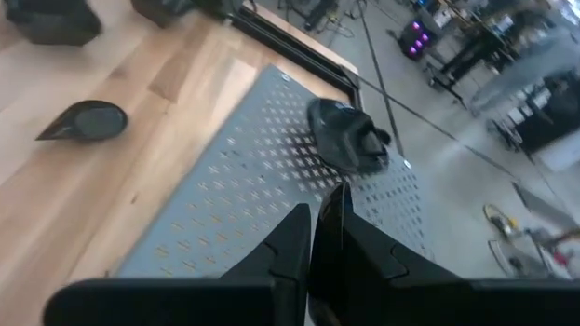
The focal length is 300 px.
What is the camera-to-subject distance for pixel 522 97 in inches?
173.02

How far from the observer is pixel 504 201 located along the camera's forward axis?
3.42 metres

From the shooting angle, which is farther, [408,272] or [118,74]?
[118,74]

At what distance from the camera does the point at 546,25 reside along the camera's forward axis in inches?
153.96

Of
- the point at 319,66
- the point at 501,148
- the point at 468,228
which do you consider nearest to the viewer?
the point at 319,66

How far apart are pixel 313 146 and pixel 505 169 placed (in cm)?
476.0

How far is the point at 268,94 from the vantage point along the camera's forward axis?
286 mm

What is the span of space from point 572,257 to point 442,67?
3.05 meters

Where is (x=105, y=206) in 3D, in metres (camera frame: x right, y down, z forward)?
(-0.172, 0.040, 0.281)

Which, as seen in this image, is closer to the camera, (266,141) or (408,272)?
(408,272)

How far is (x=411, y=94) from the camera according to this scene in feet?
12.84

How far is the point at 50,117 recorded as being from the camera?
0.997 ft

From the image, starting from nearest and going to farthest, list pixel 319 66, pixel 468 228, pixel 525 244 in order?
pixel 319 66
pixel 468 228
pixel 525 244

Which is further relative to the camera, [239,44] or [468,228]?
[468,228]

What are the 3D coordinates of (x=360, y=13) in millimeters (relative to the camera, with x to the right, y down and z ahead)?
(1120, -2365, 4773)

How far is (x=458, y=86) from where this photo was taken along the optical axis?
191.81 inches

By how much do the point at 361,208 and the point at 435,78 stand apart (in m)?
5.19

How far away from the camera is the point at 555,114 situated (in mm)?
4102

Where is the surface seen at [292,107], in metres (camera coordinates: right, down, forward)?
(0.003, -0.054, 0.294)

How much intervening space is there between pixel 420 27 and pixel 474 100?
4.645 ft

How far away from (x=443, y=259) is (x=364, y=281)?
2466 mm

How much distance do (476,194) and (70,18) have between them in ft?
11.83

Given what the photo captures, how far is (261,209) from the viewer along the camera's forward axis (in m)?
0.20
